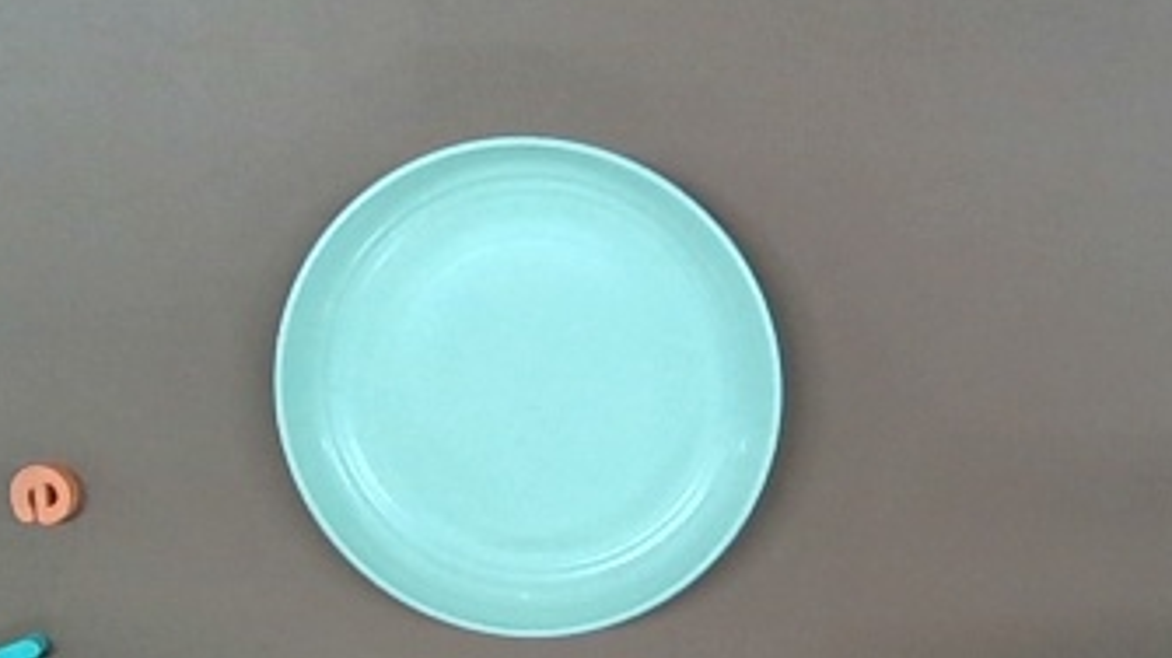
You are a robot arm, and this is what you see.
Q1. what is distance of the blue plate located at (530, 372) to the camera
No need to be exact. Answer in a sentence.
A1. The blue plate located at (530, 372) lies at roughly 55 cm from the camera.

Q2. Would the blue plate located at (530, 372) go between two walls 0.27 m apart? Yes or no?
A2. Yes.

